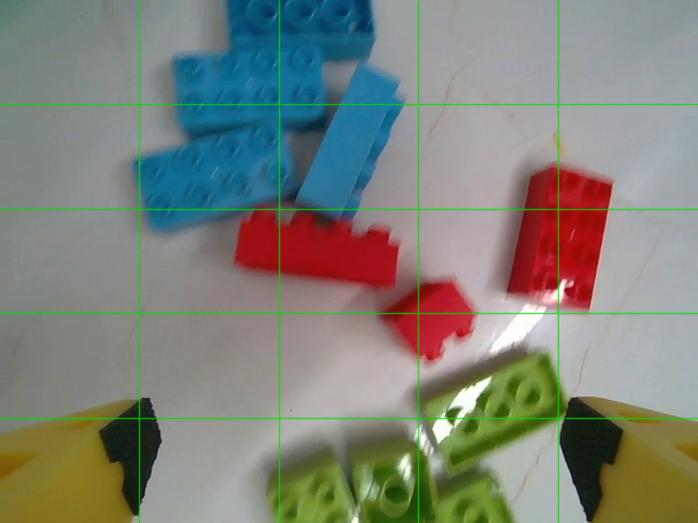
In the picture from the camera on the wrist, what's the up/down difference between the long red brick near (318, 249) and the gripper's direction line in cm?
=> up 0.3
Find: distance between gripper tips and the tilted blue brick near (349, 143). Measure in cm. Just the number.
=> 11.5
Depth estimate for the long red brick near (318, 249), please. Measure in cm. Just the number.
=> 16.8
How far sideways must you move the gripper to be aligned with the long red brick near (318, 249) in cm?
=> left 1.5
